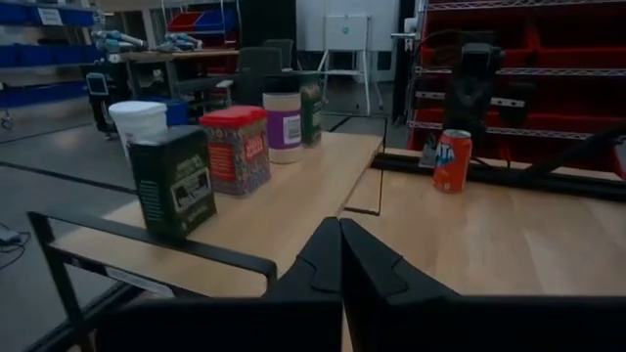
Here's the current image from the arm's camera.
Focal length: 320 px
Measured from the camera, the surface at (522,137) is 2038 mm away.
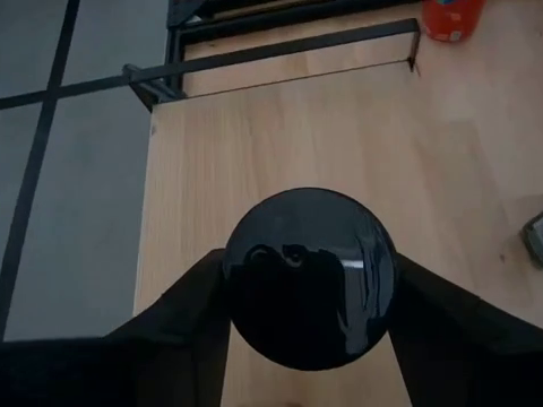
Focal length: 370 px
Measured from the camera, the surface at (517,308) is 316 mm away.
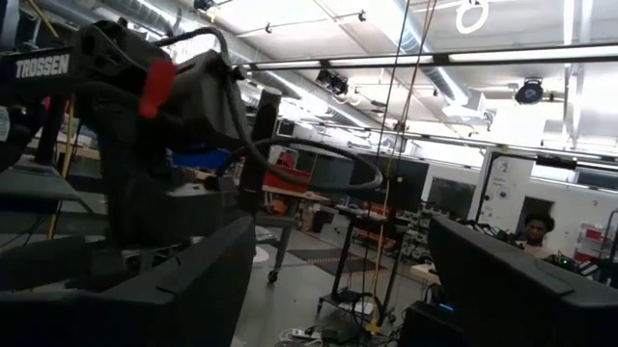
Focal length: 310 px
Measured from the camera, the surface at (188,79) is 240 mm away.
